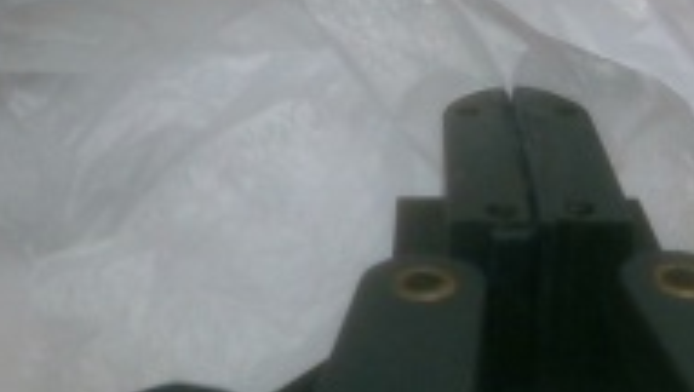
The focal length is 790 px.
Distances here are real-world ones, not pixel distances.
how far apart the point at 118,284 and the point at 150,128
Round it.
about 6 cm
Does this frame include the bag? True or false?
true
